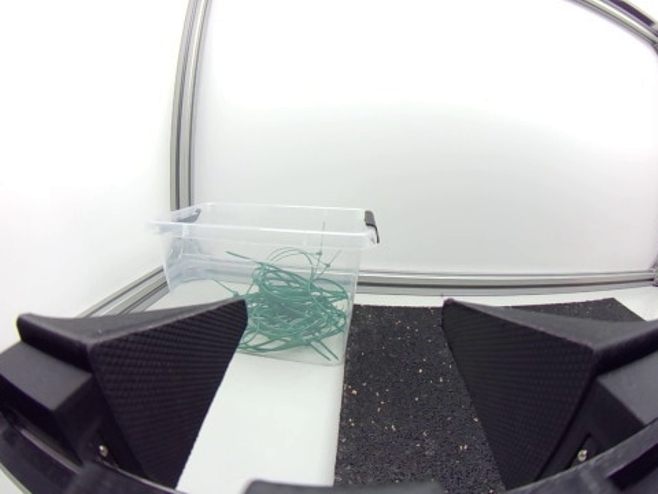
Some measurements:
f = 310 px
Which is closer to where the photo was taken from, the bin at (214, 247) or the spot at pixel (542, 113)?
the bin at (214, 247)
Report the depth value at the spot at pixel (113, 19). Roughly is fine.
300 mm
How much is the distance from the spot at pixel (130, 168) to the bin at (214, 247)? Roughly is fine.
286 mm
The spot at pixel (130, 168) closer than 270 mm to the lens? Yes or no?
no
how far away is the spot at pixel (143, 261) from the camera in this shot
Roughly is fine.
518 mm
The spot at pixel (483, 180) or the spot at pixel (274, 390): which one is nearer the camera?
the spot at pixel (274, 390)
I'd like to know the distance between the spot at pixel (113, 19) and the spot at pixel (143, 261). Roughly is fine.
437 mm
